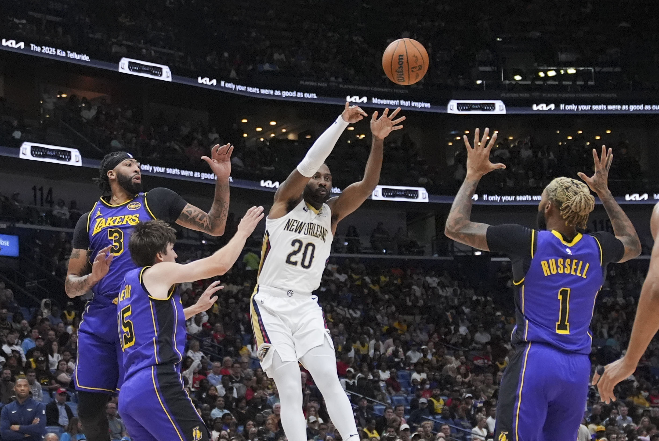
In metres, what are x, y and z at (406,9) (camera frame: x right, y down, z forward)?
(3.03, -8.29, 31.67)

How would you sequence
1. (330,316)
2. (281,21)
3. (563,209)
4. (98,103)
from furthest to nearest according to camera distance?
(281,21)
(98,103)
(330,316)
(563,209)

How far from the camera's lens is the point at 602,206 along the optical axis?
1143 inches

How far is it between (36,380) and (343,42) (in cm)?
1944

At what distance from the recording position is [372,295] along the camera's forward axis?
75.9 ft

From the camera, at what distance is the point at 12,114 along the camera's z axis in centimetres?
2183

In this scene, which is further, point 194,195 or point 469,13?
point 469,13

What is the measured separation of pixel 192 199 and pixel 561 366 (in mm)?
22380

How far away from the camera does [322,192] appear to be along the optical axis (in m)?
6.44

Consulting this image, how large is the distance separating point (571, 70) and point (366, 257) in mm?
10267

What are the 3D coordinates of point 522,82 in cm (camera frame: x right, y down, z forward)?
(676, -483, 2831)

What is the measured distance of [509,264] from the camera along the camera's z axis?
26.6 m

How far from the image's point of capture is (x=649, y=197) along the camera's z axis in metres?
26.6

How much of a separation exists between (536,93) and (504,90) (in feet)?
3.67

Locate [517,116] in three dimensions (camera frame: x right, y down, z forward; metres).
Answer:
(7.21, -3.98, 30.94)

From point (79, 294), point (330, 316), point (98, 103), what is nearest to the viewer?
point (79, 294)

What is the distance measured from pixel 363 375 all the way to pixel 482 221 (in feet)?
45.9

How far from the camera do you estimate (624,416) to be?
1644 centimetres

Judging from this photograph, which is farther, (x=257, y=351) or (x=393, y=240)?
(x=393, y=240)

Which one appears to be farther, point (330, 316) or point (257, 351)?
point (330, 316)

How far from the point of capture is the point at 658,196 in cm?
2652

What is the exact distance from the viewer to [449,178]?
93.6 ft

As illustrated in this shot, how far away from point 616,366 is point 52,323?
14210 mm
